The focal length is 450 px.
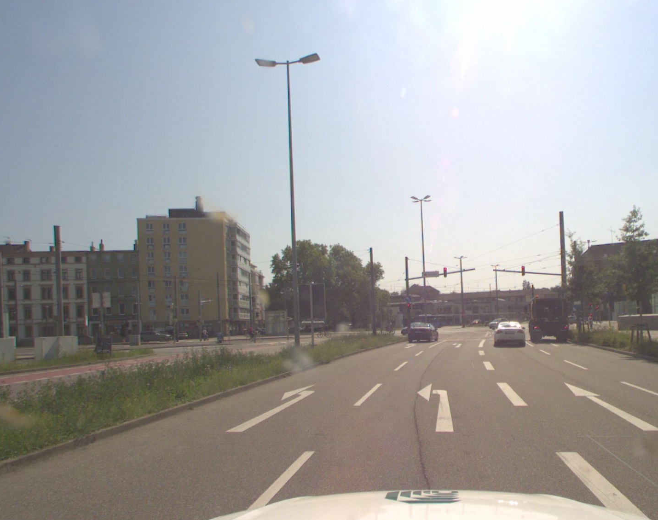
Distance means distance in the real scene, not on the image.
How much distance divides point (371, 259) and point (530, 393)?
25.9 meters

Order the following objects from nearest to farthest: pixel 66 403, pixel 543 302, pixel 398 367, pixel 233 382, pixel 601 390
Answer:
pixel 66 403, pixel 601 390, pixel 233 382, pixel 398 367, pixel 543 302

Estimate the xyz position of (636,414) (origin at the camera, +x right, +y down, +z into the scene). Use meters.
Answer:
(4.89, 2.39, 6.12)

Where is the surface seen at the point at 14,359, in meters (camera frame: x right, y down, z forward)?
(-12.74, 4.22, 21.05)

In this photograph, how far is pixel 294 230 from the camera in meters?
18.9

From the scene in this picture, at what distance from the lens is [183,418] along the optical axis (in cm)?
769

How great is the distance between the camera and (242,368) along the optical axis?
42.3ft

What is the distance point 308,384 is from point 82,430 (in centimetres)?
561

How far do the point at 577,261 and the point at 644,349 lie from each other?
14.3 m

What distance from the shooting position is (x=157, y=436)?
6429 millimetres

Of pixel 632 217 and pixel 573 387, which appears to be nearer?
pixel 573 387

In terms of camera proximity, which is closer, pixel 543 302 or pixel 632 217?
pixel 632 217

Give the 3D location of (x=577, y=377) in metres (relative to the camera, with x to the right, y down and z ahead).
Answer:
(6.58, 3.00, 10.56)

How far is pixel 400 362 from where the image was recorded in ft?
54.2

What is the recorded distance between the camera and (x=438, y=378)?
11.2 m

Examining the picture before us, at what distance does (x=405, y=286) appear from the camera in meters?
39.4

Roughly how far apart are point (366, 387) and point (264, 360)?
493 centimetres

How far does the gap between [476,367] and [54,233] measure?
935 inches

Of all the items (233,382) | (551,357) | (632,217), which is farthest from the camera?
(632,217)

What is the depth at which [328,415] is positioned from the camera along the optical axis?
24.1 ft

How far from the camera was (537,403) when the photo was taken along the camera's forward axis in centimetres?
731

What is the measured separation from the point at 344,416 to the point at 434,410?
153 cm

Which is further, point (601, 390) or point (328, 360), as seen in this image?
point (328, 360)
